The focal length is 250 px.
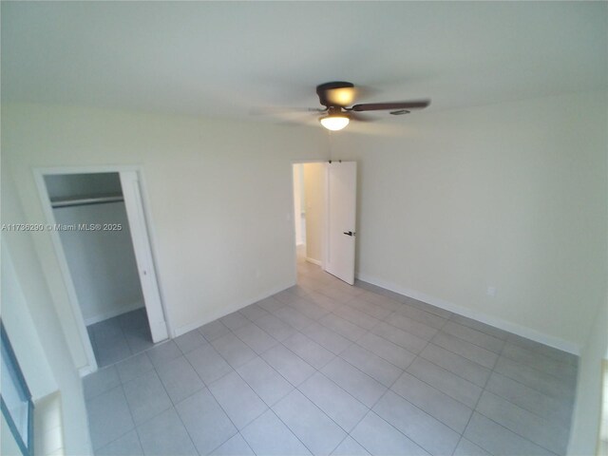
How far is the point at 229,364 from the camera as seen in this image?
2.68 m

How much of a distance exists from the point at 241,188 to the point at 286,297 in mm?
1804

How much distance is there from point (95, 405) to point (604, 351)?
3725 millimetres

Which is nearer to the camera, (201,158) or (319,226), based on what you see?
(201,158)

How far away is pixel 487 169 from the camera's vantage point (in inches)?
113

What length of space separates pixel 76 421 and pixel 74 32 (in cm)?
219

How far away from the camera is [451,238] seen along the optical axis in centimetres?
329

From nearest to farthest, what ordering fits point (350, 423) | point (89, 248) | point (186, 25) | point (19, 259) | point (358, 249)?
point (186, 25)
point (19, 259)
point (350, 423)
point (89, 248)
point (358, 249)

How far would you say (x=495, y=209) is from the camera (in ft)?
9.48

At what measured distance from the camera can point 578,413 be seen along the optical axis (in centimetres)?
184

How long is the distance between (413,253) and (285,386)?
8.15ft

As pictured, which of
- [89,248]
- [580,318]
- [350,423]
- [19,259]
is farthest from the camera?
[89,248]

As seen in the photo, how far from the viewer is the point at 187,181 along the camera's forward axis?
9.59ft

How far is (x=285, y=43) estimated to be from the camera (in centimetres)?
118

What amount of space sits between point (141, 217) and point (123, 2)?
7.59ft

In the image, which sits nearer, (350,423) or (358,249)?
(350,423)

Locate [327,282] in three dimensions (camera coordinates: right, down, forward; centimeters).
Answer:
(41, 96, 445)

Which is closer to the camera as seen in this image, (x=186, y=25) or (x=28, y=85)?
(x=186, y=25)

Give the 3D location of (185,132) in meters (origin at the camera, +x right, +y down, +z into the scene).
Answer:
(-1.32, -1.06, 2.82)

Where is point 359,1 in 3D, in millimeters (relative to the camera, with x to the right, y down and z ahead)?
(196, -800, 893)

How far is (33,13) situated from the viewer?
2.87ft

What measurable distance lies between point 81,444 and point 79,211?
2645mm

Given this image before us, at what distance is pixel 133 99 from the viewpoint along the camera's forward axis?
2057 mm
